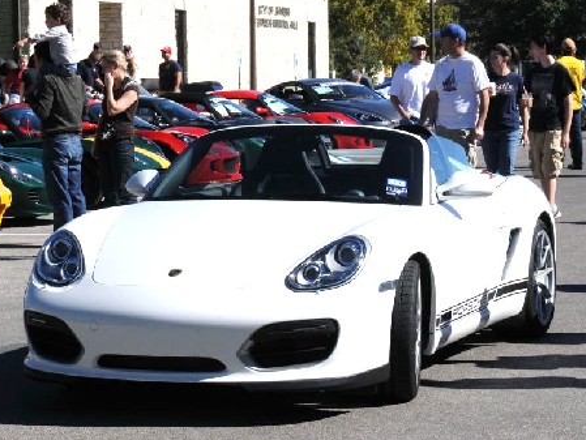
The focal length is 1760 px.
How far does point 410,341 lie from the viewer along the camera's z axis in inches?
285

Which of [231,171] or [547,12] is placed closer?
[231,171]

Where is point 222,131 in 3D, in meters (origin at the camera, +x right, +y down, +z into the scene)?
(-0.34, -0.43, 8.59)

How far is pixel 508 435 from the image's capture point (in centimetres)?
672

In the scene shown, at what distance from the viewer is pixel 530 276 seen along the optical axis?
928 centimetres

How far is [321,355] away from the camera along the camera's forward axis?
6951mm

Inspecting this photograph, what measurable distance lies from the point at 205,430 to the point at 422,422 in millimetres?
868

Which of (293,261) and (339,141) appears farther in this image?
(339,141)

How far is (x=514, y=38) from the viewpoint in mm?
79912

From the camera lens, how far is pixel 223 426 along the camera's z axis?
6.90m

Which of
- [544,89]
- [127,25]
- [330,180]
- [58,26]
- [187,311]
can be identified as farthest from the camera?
[127,25]

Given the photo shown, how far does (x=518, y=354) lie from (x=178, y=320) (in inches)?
100

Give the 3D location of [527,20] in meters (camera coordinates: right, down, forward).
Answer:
(10.56, -8.98, 79.17)

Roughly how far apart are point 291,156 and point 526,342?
185 centimetres

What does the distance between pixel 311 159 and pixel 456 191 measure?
70cm

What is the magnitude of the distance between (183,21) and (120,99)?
36.3 meters

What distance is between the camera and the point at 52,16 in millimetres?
13074

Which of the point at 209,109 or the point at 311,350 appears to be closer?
the point at 311,350

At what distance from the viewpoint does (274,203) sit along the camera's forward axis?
7872 millimetres

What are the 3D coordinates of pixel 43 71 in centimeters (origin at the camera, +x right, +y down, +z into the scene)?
(-186, -111, 1310)

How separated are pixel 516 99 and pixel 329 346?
30.7 feet

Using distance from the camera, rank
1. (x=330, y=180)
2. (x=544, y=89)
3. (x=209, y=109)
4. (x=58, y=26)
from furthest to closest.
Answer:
1. (x=209, y=109)
2. (x=544, y=89)
3. (x=58, y=26)
4. (x=330, y=180)

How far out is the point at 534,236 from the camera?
9379mm
